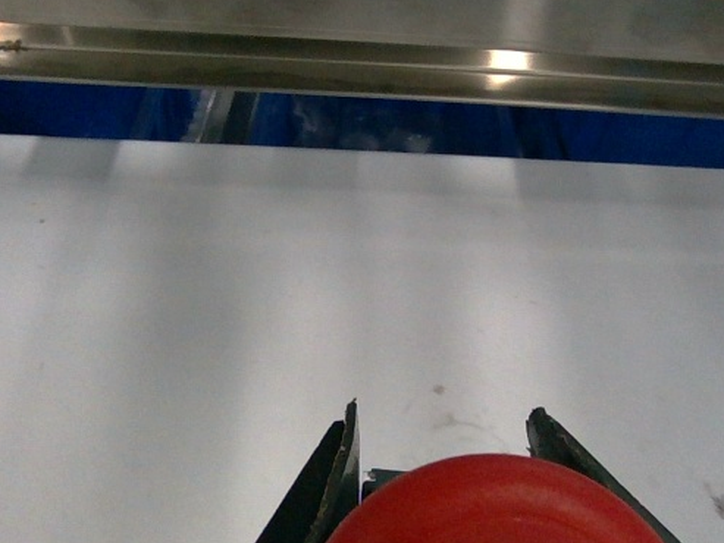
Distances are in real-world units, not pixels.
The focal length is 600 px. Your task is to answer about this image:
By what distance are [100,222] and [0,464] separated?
0.148 m

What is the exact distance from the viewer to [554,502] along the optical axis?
0.201 ft

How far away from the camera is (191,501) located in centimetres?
27.7

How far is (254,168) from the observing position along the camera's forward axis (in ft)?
1.295

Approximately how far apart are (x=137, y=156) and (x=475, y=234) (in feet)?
0.737

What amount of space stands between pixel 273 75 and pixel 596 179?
0.744 ft

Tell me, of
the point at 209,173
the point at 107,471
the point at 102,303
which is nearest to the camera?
the point at 107,471

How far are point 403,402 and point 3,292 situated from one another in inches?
9.05

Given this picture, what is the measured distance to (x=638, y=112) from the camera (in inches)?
13.05

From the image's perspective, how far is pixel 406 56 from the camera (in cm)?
29.9

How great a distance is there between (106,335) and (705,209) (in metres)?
0.383

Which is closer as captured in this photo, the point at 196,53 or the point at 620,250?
the point at 196,53

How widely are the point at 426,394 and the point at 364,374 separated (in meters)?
0.034

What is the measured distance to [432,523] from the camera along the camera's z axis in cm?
6.0

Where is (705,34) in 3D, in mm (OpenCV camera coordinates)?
(162, -112, 281)

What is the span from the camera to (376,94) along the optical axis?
301 mm

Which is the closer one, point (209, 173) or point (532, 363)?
point (532, 363)

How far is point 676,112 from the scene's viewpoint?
31.9 centimetres

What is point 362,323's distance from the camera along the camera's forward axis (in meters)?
0.333

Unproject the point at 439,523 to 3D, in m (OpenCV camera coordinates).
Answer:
(0.008, 0.027, 0.060)

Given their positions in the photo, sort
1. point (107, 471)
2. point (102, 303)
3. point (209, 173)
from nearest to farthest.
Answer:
point (107, 471), point (102, 303), point (209, 173)

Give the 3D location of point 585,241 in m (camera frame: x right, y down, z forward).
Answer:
(0.141, -0.019, 0.372)

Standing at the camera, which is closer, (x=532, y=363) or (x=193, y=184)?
(x=532, y=363)
